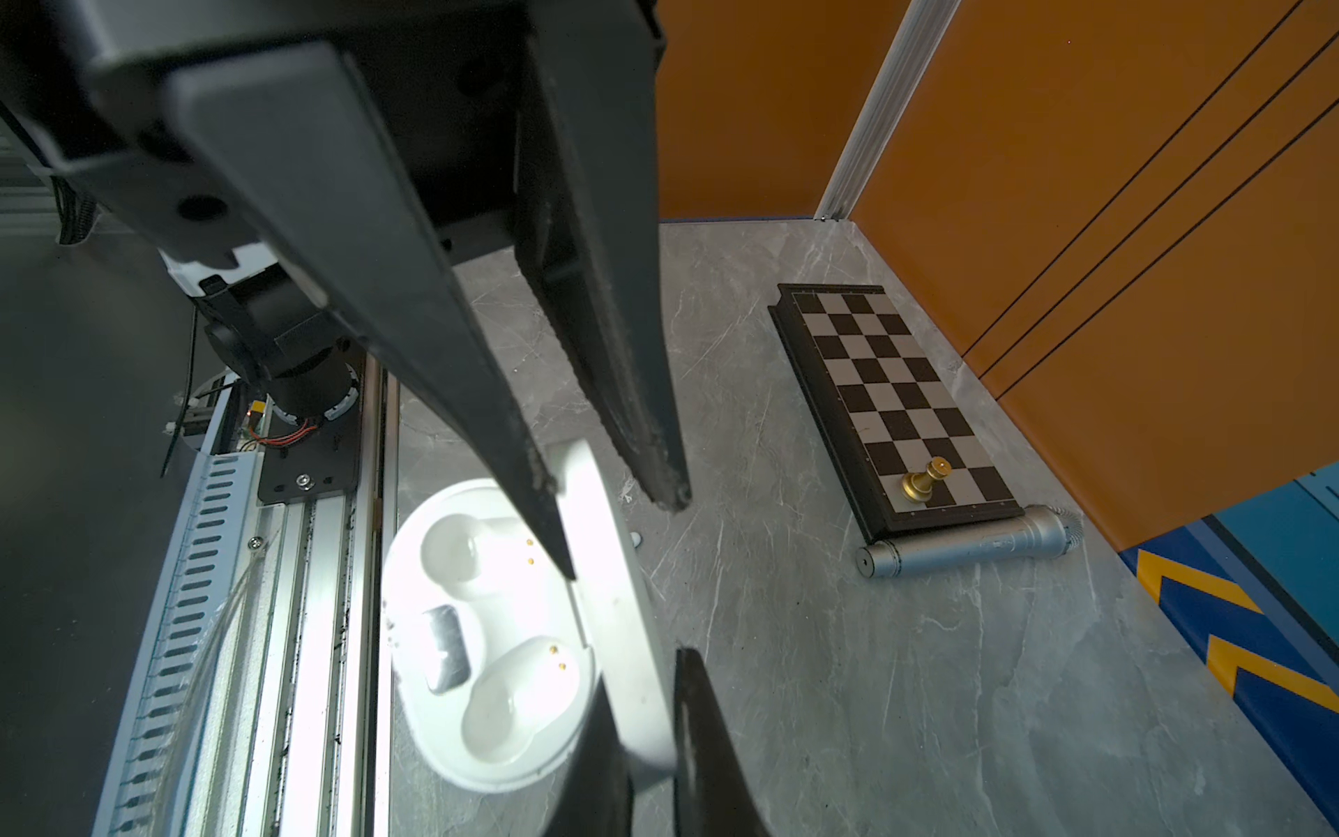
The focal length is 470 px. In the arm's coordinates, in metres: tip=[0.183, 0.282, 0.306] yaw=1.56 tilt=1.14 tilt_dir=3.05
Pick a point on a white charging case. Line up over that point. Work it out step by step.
White charging case: at (551, 632)
Where the gripper would land: (649, 672)
Offset right in the image ≈ -0.020 m
Offset up in the image ≈ 0.007 m
Image right, in the arm's axes = (cos(yaw), sin(yaw)) = (cos(1.56), sin(1.56)) = (0.011, 1.000)
Image up, in the arm's axes = (-sin(yaw), cos(yaw)) = (-1.000, 0.011)
Move = offset right × image right + offset up × image up = -0.020 × (0.011, 1.000) + 0.007 × (-1.000, 0.011) = (-0.007, -0.020) m
New position = tip + move = (0.183, 0.282) + (-0.007, -0.020) = (0.176, 0.262) m
Distance to move = √((-0.007)² + (-0.020)²) = 0.021 m
Lined up before moving (within 0.02 m)? 0.021 ≥ 0.02, so no
